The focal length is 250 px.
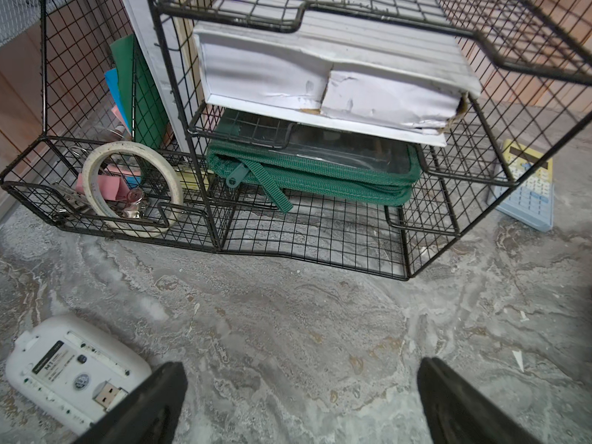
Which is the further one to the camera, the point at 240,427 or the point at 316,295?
the point at 316,295

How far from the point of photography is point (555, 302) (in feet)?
0.904

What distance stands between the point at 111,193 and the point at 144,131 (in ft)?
0.228

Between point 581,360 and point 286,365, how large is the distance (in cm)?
30.0

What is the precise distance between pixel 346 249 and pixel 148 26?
0.271 m

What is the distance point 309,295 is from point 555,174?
0.462 m

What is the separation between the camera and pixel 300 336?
234 mm

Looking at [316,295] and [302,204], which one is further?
[302,204]

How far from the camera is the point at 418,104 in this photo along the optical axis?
0.153 metres

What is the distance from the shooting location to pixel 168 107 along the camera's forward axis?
10.96 inches

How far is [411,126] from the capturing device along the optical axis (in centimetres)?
16.1

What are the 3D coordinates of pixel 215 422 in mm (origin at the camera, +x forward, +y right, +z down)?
(196, -63, 149)

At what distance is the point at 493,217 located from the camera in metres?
0.337

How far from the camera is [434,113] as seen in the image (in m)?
0.155

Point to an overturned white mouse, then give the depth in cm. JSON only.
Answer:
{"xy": [72, 369], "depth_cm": 18.8}

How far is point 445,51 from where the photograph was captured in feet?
0.504

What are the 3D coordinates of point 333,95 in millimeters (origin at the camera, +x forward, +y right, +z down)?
(156, 24, -74)

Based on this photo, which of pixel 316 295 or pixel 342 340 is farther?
pixel 316 295
